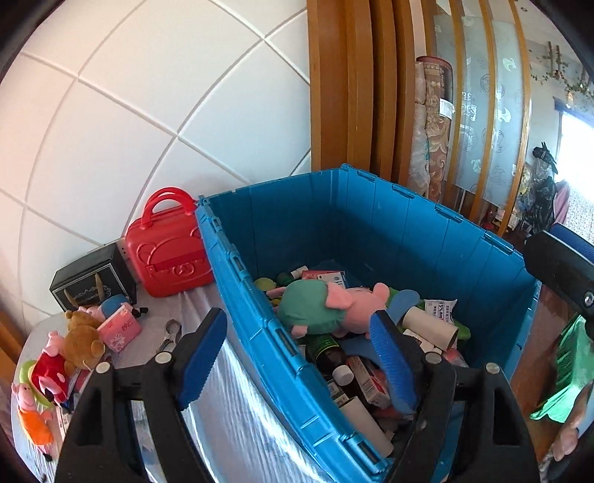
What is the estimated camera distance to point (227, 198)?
434 mm

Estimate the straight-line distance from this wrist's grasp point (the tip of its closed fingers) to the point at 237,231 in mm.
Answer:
373

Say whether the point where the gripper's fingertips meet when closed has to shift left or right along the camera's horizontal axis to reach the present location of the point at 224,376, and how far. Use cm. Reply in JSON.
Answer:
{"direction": "left", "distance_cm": 14.8}

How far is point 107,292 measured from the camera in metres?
0.474

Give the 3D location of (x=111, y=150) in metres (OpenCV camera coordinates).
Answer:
(-0.486, -0.263, 0.418)

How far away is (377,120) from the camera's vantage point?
602 mm

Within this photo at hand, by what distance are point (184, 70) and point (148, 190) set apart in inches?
13.65

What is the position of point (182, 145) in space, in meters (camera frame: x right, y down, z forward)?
(-0.303, -0.280, 0.518)

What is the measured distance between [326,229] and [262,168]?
27.8 cm

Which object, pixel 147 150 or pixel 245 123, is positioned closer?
pixel 147 150

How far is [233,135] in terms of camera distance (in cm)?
57.2

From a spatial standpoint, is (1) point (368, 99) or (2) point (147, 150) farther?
(1) point (368, 99)

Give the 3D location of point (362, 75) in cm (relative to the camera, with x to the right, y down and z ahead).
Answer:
(19.5, -50.7, 50.4)

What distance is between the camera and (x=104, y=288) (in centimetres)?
46.7

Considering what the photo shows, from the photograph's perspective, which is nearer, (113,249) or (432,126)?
(113,249)

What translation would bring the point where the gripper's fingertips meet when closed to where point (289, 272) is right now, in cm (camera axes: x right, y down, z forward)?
(-1.3, 2.2, 45.4)

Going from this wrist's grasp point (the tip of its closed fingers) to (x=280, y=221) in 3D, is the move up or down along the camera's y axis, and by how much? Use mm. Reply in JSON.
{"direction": "up", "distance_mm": 98}

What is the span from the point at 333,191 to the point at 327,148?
0.164 meters

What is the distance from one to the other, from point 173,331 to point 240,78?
0.677 metres

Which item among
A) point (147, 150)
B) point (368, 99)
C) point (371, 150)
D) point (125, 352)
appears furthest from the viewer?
point (371, 150)

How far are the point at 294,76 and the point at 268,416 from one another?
2.781 feet

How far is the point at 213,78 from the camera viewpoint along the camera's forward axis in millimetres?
454

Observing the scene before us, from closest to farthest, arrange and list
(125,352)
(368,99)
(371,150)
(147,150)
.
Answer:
(125,352) → (147,150) → (368,99) → (371,150)

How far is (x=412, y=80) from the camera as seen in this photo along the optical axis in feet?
1.758

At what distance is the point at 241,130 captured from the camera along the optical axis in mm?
573

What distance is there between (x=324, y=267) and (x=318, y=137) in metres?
0.361

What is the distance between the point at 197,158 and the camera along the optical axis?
1.833ft
